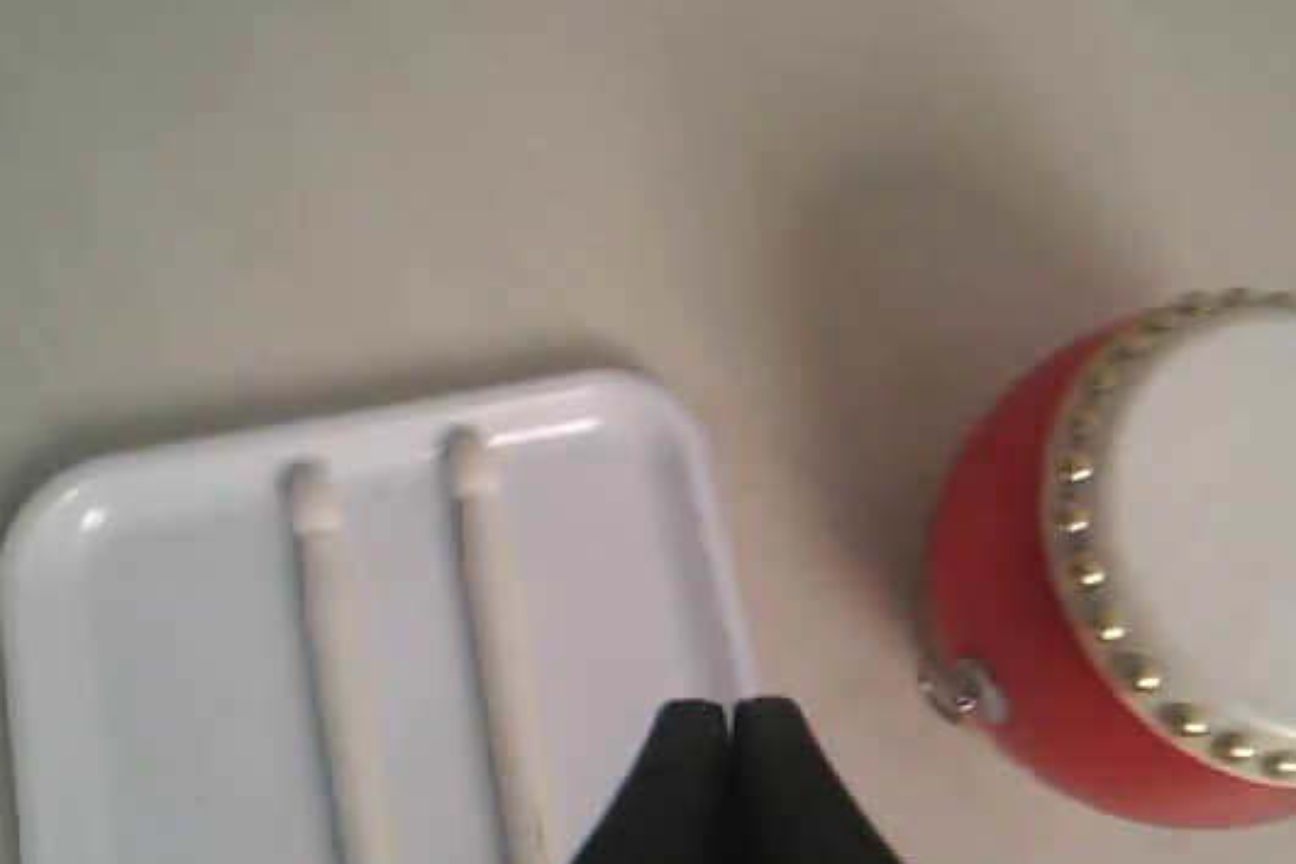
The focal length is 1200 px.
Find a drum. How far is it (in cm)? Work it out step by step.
Position in the image: (1016, 604)
Endpoints: (1214, 291), (1214, 828)
Size in pixels = 828 - 291 = 537 px
Physical size ≈ 13.3 cm
Depth = focal length * physical size / size in pixels = 1200 * 13.3 / 537 = 29.7 cm
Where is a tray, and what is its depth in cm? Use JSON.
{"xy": [113, 845], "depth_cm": 31.5}
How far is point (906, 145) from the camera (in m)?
0.414
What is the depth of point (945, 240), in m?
0.407
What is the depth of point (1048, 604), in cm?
28.3
